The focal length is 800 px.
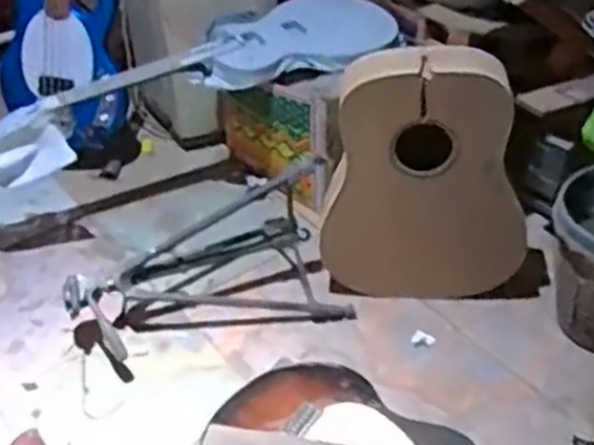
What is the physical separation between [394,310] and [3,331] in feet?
2.559

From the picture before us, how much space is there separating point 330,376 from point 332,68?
2.122 feet

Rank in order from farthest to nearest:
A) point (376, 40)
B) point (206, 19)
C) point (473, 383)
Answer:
point (206, 19) → point (376, 40) → point (473, 383)

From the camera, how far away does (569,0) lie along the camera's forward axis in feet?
5.270

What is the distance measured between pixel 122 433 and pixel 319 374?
0.361 m

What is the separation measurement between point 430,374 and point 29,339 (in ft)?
2.557

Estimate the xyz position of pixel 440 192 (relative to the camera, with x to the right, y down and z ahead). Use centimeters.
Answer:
(26.2, -5.5, 147.6)

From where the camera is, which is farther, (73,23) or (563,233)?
(73,23)

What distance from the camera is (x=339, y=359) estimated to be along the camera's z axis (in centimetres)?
148.8

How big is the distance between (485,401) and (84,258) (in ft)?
2.950

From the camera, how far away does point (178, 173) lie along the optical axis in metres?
1.999

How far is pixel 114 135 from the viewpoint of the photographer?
1.911m

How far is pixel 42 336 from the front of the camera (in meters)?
1.545

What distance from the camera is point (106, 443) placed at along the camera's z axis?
1.365 metres

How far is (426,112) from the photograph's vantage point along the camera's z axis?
1357mm

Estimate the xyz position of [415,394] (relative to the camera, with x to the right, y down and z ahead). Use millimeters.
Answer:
(216, 314, 1468)

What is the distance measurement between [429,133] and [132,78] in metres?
0.714

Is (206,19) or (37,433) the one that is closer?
(37,433)

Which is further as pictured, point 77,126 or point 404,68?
point 77,126

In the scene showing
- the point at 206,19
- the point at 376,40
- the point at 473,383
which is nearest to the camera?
the point at 473,383

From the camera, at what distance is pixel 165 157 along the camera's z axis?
6.516 ft

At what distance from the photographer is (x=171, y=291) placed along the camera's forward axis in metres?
1.584

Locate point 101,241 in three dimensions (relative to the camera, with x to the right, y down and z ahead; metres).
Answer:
(-0.439, 0.044, 1.770)
